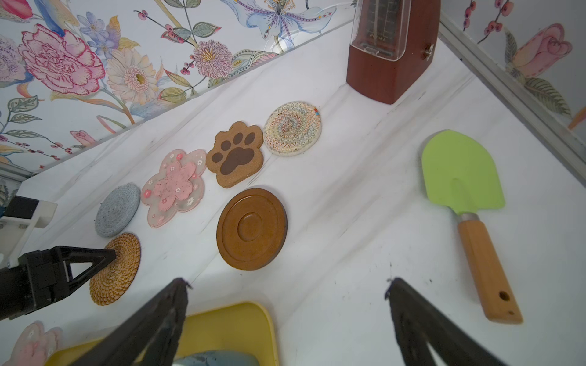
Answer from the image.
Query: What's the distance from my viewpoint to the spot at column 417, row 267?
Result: The camera is 9 in from the spot at column 417, row 267.
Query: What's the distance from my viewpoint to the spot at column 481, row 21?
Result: The camera is 13 in from the spot at column 481, row 21.
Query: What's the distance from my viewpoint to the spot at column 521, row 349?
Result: The camera is 7 in from the spot at column 521, row 349.
